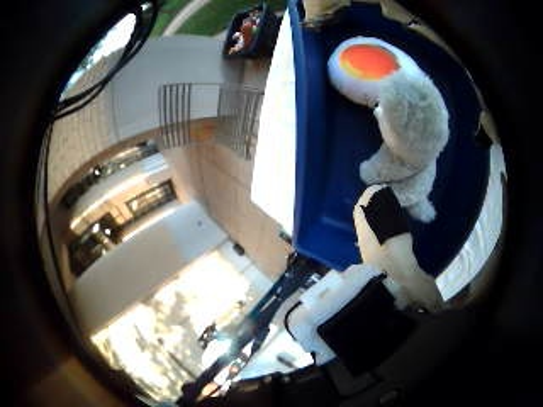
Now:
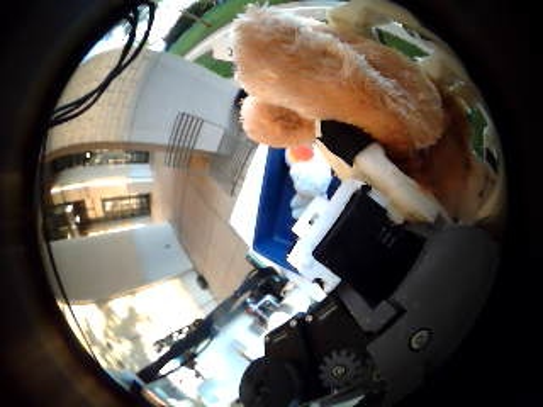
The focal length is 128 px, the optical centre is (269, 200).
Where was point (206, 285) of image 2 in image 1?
[242, 251]
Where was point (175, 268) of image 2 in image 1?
[211, 242]
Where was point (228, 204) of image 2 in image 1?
[245, 167]
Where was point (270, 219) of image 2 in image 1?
[318, 194]
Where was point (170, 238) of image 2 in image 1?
[200, 214]
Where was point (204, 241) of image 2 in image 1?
[232, 210]
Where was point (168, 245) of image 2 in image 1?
[200, 221]
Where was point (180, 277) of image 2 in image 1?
[218, 248]
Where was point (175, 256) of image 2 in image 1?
[209, 230]
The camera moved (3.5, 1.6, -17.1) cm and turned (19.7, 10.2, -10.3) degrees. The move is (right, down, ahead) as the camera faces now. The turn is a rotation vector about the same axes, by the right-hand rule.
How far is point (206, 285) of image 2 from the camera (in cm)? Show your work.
Match in image 1: (242, 251)
Lens distortion: too large to triangulate
Depth ≈ 243.6 cm
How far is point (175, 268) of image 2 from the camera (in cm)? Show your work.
Match in image 1: (211, 242)
Lens distortion: too large to triangulate
Depth ≈ 246.9 cm
